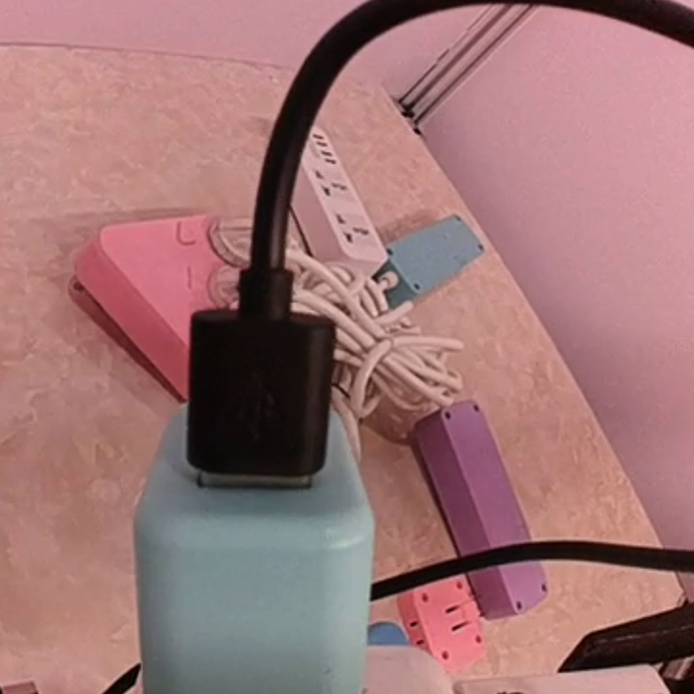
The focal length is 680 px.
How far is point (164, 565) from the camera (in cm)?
6.7
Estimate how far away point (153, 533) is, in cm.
6.8
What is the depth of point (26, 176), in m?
0.415
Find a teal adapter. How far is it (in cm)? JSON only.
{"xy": [253, 577], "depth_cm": 6.6}
